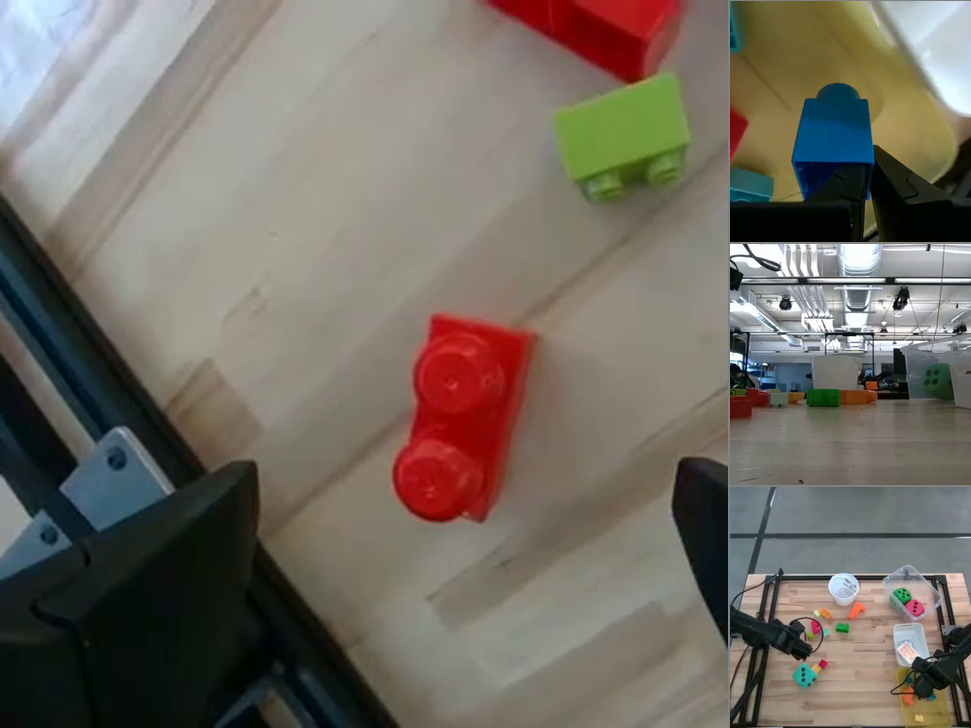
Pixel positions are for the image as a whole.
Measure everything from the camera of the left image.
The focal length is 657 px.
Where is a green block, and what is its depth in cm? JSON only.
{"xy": [625, 138], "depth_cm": 17.1}
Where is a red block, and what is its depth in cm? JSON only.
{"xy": [464, 413], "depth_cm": 19.5}
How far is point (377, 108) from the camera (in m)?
0.226
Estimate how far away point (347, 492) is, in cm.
25.0
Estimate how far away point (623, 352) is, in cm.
20.9
